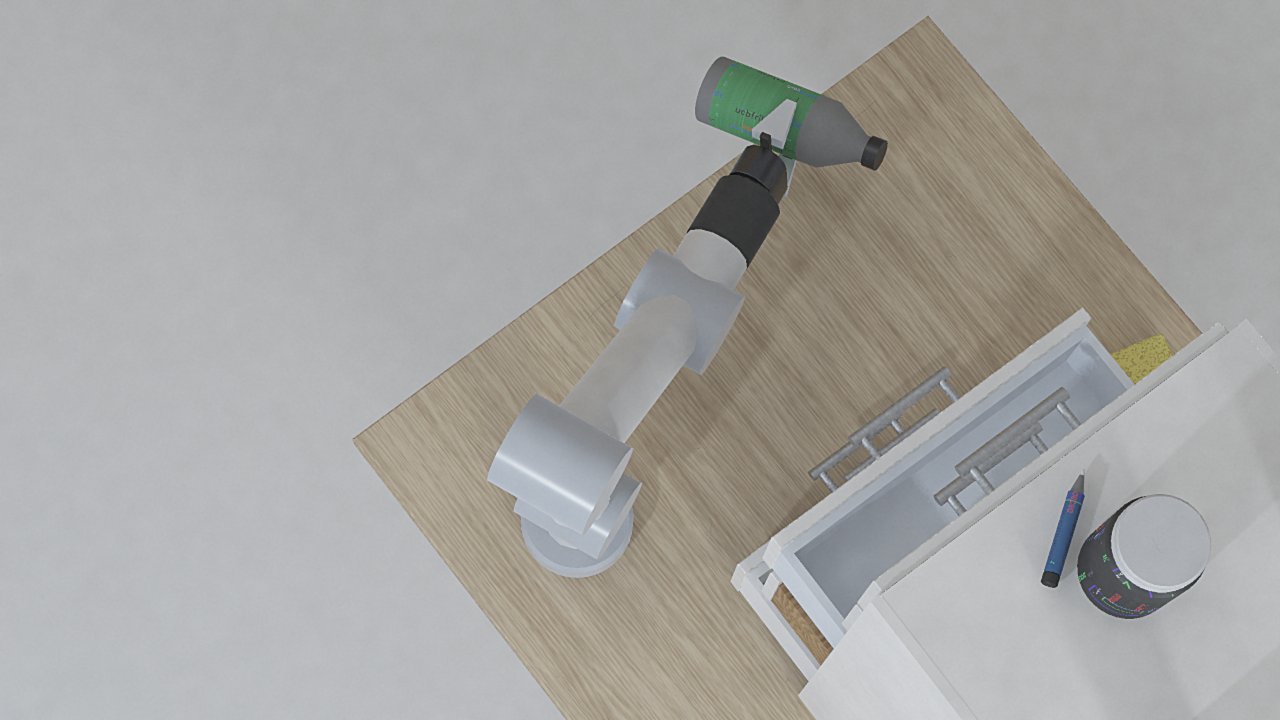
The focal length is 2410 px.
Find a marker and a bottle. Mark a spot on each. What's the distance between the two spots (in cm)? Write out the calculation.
Marker: at (1064, 533), depth ≈ 176.4 cm
Bottle: at (811, 126), depth ≈ 221.0 cm
Offset across the image ≈ 37.5 cm
Depth offset = 221.0 − 176.4 = 44.6 cm
Straight-line distance = √(offset across the image² + depth offset²) = √(37.5² + 44.6²) = 58.3 cm
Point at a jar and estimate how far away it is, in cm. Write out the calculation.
Pixel: (1144, 556)
Opposite edges: (1110, 518), (1178, 595)
Apparent size = √((1178 − 1110)² + (595 − 518)²) = 103 px
Real size ≈ 7.0 cm
Depth = focal length × real size ÷ apparent size = 2410 × 7.0 ÷ 103 = 163.8 cm
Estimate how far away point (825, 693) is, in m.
2.16
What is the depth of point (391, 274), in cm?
318.2
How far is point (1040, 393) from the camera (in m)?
2.14
